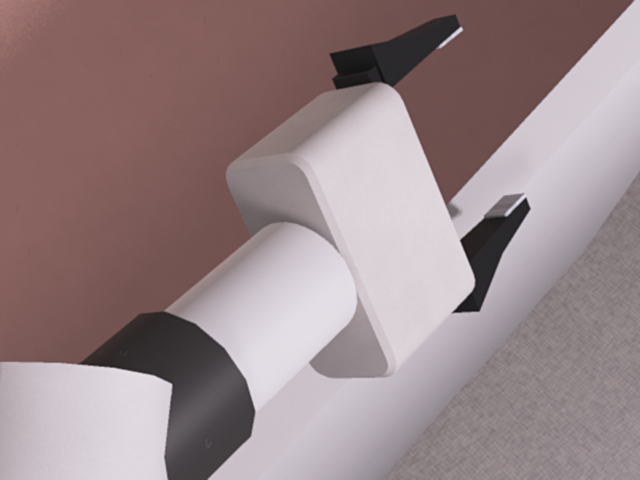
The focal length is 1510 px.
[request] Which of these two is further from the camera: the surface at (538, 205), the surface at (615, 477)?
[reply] The surface at (615, 477)
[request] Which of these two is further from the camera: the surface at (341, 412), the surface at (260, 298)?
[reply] The surface at (341, 412)
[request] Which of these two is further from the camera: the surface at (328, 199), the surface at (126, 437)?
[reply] The surface at (328, 199)
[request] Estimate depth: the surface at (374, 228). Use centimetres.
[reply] 54.7 cm
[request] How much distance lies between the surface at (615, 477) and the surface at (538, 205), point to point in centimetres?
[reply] 105.4 cm
